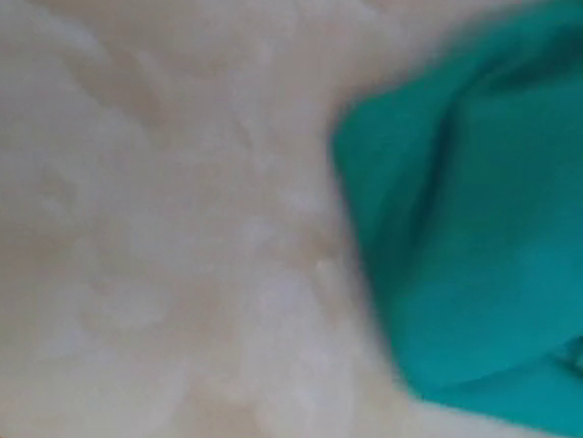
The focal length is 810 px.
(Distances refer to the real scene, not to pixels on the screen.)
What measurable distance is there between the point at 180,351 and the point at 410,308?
0.194 ft

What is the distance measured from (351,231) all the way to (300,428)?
0.055 metres

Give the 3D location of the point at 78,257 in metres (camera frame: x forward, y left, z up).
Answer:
(0.195, 0.049, -0.009)

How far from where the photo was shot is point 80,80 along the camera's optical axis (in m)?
0.203

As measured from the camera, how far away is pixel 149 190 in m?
0.205

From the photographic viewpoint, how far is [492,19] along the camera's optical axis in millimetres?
262

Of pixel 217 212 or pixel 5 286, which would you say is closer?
pixel 5 286

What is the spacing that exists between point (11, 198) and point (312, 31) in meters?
0.094

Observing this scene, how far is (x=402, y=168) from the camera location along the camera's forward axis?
0.223 m

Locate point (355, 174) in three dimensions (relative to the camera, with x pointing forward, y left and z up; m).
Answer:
(0.226, -0.018, 0.013)

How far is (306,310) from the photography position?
0.216 m

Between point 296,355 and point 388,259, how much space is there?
0.035 metres

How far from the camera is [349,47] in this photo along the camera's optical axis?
237 mm

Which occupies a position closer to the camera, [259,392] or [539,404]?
[259,392]

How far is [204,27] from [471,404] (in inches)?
5.04

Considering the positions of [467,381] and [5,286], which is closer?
[5,286]

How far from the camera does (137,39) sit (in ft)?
0.692

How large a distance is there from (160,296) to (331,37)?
90mm

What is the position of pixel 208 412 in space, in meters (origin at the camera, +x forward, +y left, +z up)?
(0.201, 0.019, -0.047)

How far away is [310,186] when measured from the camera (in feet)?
0.732

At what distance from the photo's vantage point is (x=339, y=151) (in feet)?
0.748
